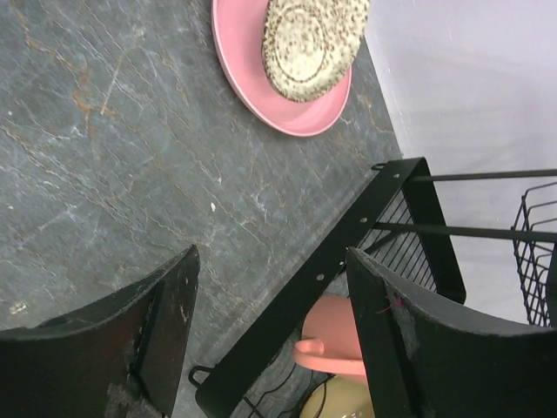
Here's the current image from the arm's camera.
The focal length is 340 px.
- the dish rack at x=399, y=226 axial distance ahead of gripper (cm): 13.9
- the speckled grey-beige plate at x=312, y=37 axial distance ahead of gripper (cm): 26.2
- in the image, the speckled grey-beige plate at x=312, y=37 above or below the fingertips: above
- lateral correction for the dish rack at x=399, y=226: right
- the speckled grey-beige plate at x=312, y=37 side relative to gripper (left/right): right
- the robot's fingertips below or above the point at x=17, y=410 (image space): above
